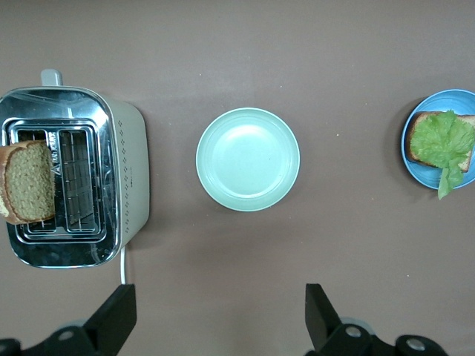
What is the forward (approach-axis) distance from the jaw tips to the slice at pixel column 27, row 181, in cm?
=> 20.0
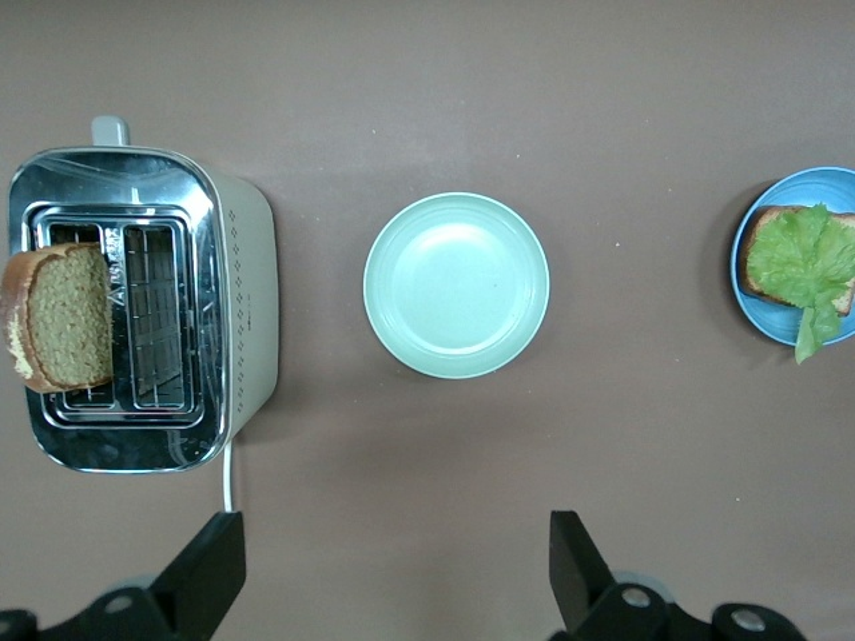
What is the forward (approach-axis) distance from the jaw tips to the toaster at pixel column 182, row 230, in cm?
=> 22.5
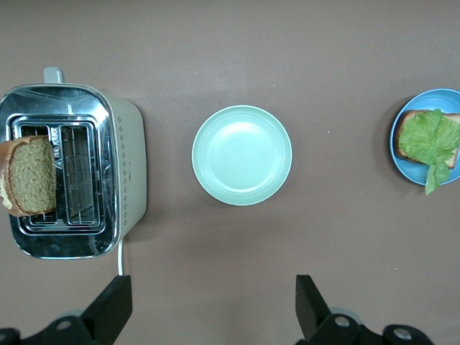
What is the forward (approach-axis) distance from the jaw tips to the slice at pixel column 27, row 174, in cm?
=> 19.8
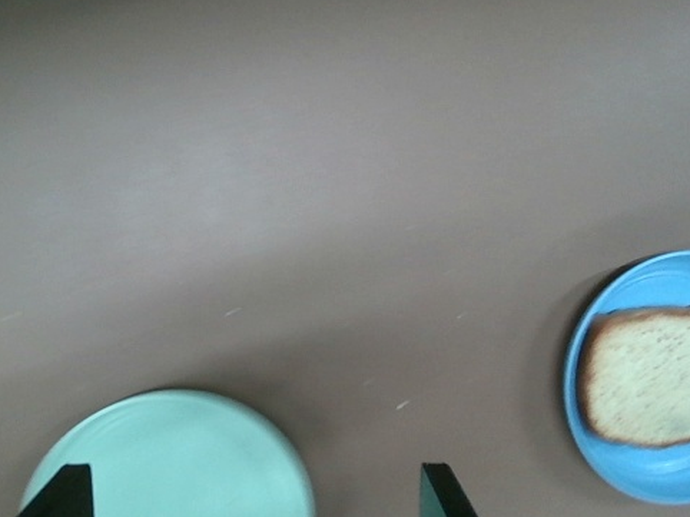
What is the forward (approach-axis) distance from the jaw tips to the bread, in cm?
=> 26.1
